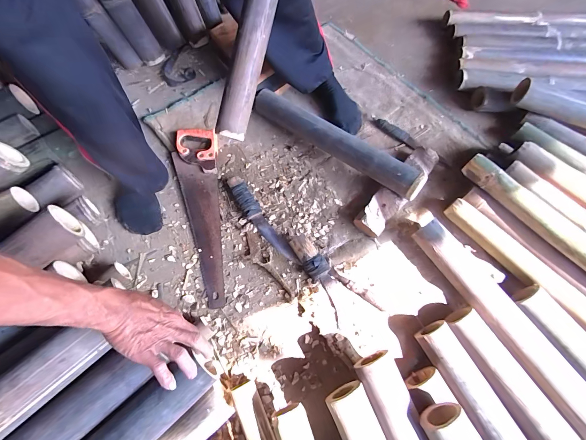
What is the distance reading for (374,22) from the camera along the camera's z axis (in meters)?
1.06

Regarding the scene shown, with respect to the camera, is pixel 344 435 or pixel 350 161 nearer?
pixel 344 435

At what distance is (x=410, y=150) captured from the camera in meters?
0.81

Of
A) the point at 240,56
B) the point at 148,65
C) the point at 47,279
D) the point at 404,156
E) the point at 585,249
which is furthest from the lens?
the point at 148,65

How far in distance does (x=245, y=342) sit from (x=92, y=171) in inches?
24.07

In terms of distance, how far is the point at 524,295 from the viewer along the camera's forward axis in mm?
600

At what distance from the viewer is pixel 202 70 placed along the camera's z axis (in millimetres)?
919

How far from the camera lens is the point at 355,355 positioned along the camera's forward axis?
2.018ft

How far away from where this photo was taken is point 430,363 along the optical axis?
584 millimetres

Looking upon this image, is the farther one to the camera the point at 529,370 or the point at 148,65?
the point at 148,65

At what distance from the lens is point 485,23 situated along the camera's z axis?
40.27 inches

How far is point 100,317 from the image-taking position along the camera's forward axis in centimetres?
38.1

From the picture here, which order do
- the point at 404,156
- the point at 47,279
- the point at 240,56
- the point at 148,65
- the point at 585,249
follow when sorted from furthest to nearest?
the point at 148,65 → the point at 404,156 → the point at 585,249 → the point at 240,56 → the point at 47,279

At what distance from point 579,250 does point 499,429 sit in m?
0.40

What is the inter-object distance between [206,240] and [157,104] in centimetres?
47.9

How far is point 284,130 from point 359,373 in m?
0.66

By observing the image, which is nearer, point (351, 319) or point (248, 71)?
point (248, 71)

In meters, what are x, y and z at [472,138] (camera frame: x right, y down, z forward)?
(0.543, -0.246, 0.830)

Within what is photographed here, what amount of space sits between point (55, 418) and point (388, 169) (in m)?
0.76

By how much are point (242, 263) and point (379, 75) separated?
2.551 feet

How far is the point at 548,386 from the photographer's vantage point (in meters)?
0.53

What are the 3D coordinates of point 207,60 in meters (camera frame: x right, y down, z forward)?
(-0.289, -0.541, 0.946)

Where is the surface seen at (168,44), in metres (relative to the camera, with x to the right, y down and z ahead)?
(-0.407, -0.574, 0.914)
